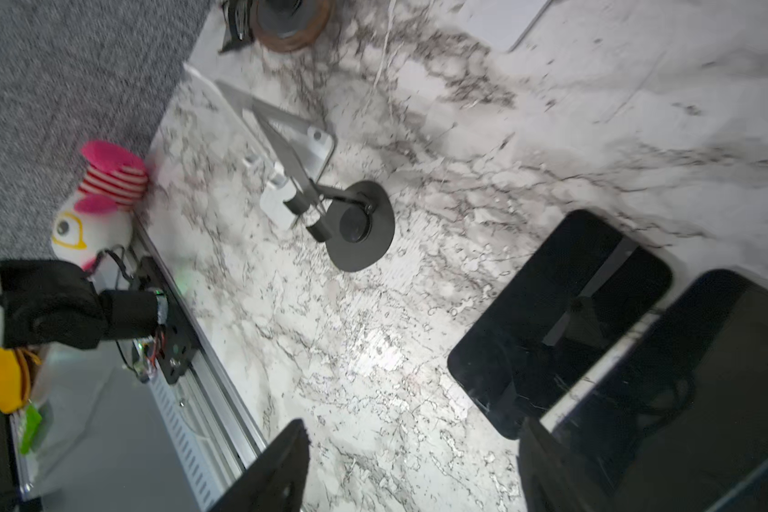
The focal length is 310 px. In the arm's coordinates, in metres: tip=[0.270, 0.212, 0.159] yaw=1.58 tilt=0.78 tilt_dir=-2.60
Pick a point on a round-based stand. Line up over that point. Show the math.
Round-based stand: at (361, 241)
Where the gripper would land: (496, 373)
Gap right in the picture ≈ -0.123 m
Gap up in the picture ≈ 0.107 m
Picture right, in the arm's axes = (cos(yaw), sin(yaw)) = (cos(1.58), sin(1.58)) = (-0.009, 1.000)
Picture up, in the arm's axes = (-sin(yaw), cos(yaw)) = (-1.000, -0.009)
Move = gap right × picture right + gap up × picture up = -0.123 × (-0.009, 1.000) + 0.107 × (-1.000, -0.009) = (-0.106, -0.124) m
Goal = tip + move = (0.270, 0.212) + (-0.106, -0.124) = (0.164, 0.088) m
Length of the move = √((-0.106)² + (-0.124)²) = 0.163 m
Lined up to begin with (within 0.02 m)? 0.163 ≥ 0.02, so no
